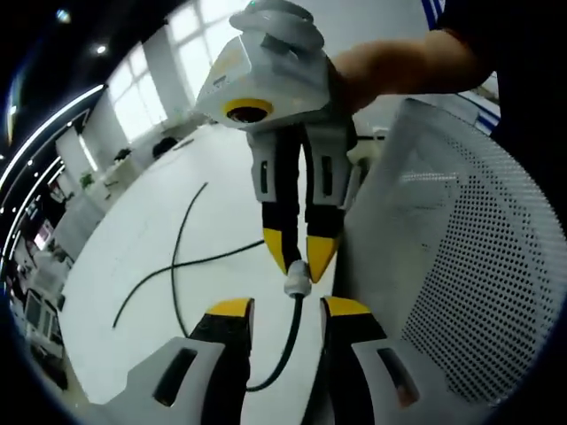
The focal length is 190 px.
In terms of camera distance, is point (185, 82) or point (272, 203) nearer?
point (272, 203)

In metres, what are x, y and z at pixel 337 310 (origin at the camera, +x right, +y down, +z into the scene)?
(0.027, 0.051, 0.087)

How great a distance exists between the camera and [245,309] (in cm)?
8.9

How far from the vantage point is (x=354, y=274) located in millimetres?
256

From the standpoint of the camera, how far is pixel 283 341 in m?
0.21

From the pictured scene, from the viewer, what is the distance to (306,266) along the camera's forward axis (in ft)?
0.48

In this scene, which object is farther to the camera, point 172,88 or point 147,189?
point 172,88

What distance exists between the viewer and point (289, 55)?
66mm

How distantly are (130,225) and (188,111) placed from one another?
2.47m

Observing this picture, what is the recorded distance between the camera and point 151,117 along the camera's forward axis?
2.37 m

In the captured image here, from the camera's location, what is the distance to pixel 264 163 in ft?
0.47

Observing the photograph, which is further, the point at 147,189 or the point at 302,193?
the point at 147,189

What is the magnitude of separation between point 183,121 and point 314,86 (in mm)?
2912

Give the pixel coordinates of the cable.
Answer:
(292,340)

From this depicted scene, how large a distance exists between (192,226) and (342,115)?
421 mm

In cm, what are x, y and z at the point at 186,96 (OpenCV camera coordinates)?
(-148.1, -176.4, 209.1)

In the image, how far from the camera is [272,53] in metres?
0.06

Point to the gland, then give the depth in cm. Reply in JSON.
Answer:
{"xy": [297, 279], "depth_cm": 13.3}

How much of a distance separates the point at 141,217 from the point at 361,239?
0.68 m
